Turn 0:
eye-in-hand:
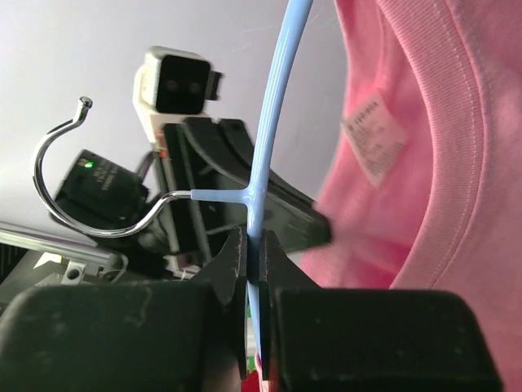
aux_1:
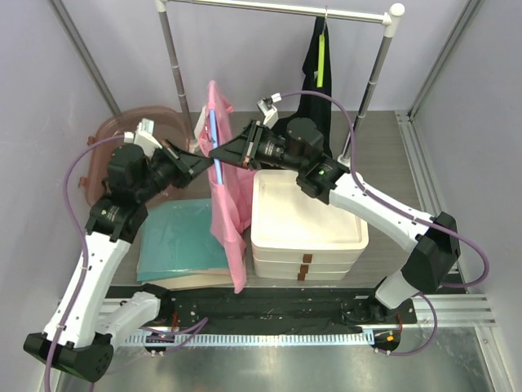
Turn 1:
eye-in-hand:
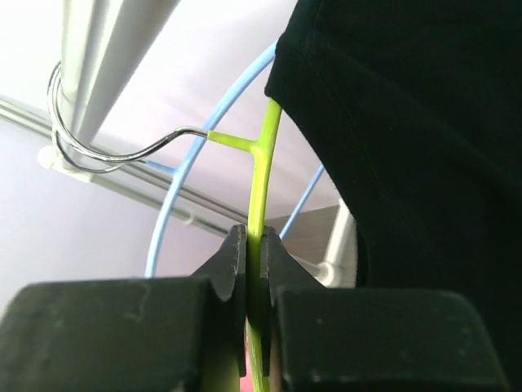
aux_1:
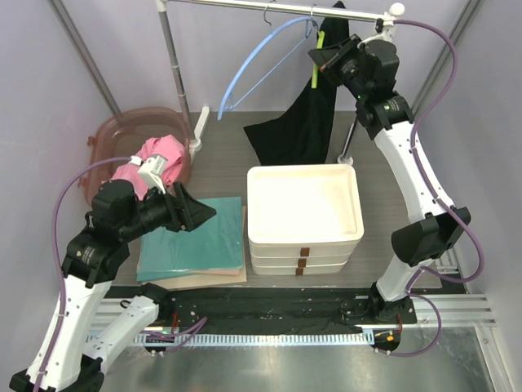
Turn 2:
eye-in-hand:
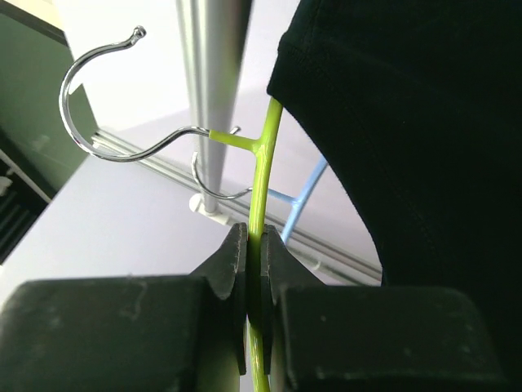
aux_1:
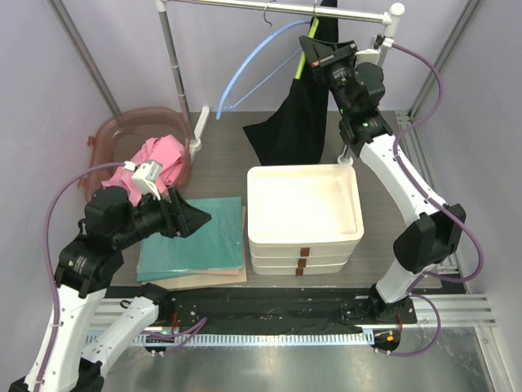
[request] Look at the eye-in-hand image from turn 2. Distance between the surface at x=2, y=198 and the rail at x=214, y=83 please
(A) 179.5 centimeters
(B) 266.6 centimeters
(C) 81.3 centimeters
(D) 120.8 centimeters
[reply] B
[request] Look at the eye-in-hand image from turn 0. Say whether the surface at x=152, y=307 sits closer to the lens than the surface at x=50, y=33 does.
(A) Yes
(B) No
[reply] A
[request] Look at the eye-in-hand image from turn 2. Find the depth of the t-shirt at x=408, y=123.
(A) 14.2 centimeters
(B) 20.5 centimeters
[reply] A
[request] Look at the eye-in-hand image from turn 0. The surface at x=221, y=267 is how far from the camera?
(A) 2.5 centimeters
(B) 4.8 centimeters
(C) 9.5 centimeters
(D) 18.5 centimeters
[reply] C
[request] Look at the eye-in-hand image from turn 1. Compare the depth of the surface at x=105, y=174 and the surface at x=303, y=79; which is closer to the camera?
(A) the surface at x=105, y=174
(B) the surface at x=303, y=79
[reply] B
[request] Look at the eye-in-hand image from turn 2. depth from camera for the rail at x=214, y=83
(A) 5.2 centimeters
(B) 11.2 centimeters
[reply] B
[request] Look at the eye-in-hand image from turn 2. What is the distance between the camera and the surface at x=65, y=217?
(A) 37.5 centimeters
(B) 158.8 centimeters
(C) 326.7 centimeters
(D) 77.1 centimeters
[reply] D
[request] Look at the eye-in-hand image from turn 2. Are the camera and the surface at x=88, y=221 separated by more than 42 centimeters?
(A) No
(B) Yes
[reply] B
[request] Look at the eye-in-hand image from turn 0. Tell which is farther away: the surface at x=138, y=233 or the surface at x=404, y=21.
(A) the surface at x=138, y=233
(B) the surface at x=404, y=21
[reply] A
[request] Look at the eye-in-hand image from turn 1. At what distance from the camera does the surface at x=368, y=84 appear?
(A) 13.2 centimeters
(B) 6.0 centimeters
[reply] A
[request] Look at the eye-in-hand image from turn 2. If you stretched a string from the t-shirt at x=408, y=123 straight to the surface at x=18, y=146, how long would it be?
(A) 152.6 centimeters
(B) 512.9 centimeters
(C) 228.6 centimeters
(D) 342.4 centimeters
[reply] C
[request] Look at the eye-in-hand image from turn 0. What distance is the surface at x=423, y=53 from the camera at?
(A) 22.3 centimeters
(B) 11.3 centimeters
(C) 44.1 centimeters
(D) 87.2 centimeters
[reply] B
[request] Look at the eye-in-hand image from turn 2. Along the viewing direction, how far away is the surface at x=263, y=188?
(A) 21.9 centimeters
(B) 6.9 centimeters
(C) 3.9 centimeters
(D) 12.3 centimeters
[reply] D
